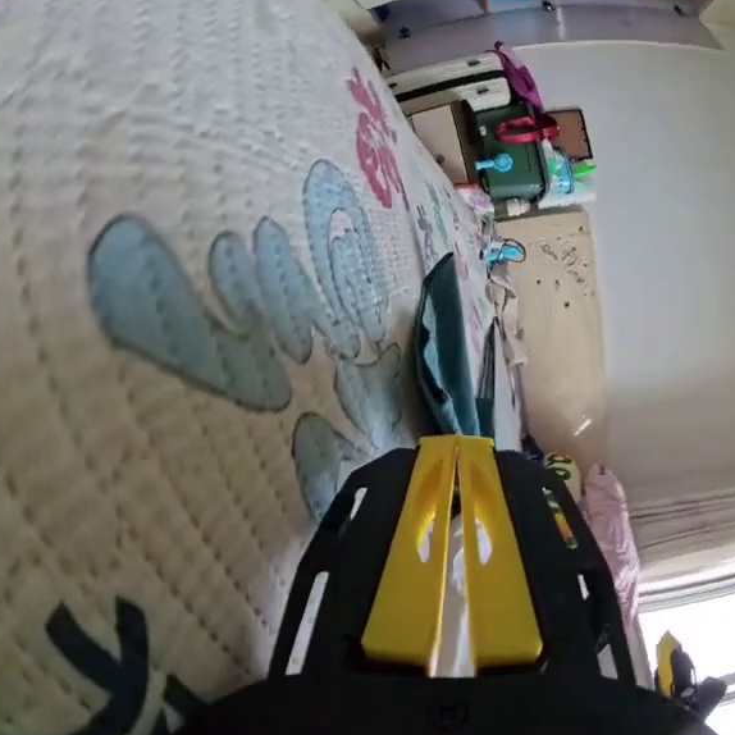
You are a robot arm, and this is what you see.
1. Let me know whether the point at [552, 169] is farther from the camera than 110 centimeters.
Yes.
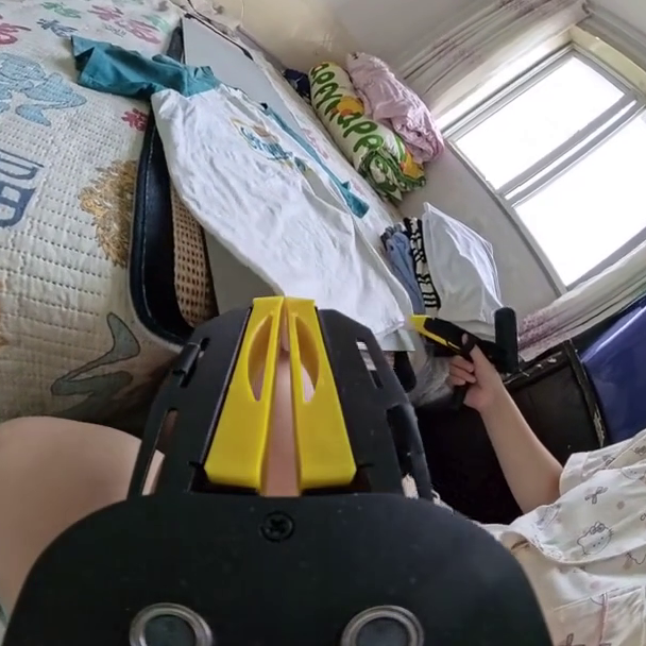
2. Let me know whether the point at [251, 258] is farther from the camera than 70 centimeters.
No.
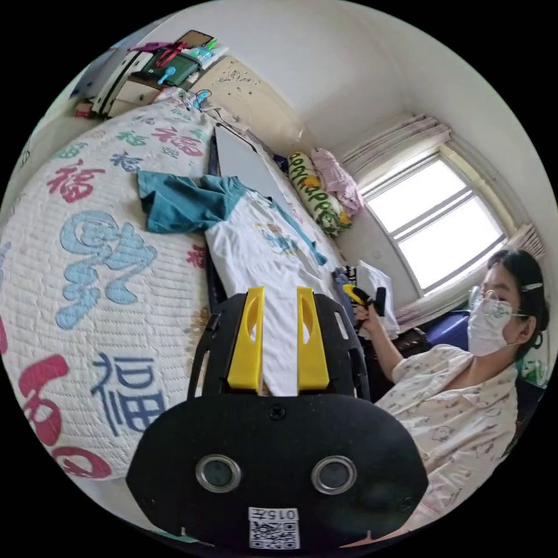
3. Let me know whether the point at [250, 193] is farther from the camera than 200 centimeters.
No.
